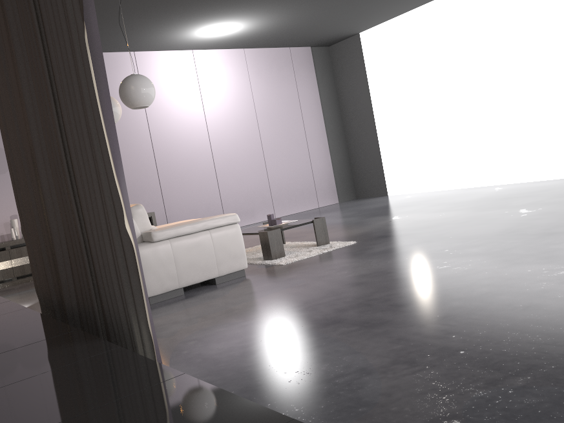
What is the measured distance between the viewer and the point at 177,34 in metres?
8.19

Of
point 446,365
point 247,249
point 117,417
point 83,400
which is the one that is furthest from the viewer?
point 247,249

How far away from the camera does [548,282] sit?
290cm

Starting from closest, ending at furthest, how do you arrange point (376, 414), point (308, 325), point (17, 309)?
1. point (376, 414)
2. point (308, 325)
3. point (17, 309)

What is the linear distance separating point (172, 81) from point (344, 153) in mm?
3708

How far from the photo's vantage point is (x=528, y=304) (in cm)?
261

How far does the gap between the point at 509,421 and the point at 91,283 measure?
1.92m

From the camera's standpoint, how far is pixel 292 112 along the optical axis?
34.1 feet

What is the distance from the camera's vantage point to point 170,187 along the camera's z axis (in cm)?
895

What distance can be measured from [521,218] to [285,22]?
5052mm

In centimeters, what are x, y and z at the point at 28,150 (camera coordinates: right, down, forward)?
(-143, -34, 324)

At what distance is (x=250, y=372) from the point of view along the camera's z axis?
241 cm

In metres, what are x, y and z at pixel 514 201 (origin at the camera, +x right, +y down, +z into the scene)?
(2.60, -0.12, 6.35)

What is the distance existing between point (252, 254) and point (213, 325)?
2559 millimetres

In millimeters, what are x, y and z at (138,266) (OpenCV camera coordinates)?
(-540, 206, 2168)

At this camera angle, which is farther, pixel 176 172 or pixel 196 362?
pixel 176 172

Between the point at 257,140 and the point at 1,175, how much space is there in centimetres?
408

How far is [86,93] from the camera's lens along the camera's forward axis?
89.0 inches

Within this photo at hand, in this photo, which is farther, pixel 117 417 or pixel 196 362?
pixel 196 362

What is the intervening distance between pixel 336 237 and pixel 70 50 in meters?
4.09

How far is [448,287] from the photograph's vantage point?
3.18 metres

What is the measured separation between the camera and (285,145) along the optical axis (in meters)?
10.3

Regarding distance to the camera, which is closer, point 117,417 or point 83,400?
point 117,417
